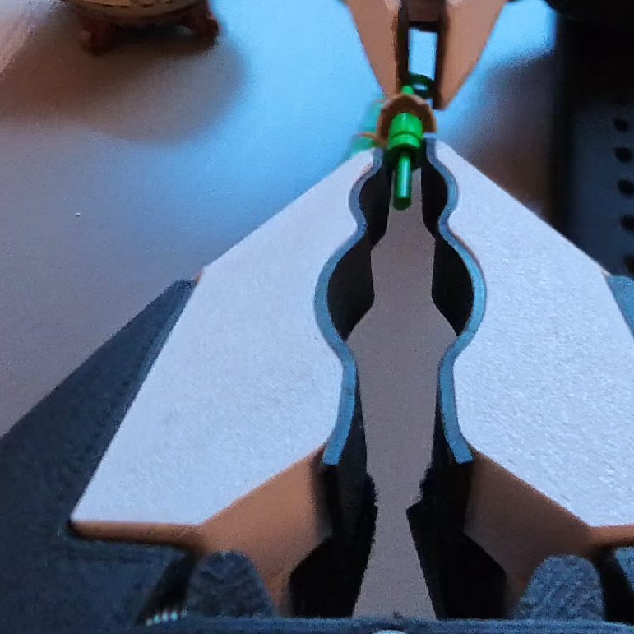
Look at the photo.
Operator: Let me check the distance from point (346,394) to point (506,360). Measure in cm.
Robot: 2.0 cm.
Operator: Camera distance of point (346,394) (cm)?
Robot: 8.0 cm.
Operator: Could you estimate how far point (156,376) is from the camera (cm)?
Robot: 8.6 cm.
Operator: Which of point (591,129) and point (273,590) is at the greater distance from the camera?
Robot: Point (591,129).
Operator: hey which is further back, point (62,303) or point (506,360)
Robot: Point (62,303).
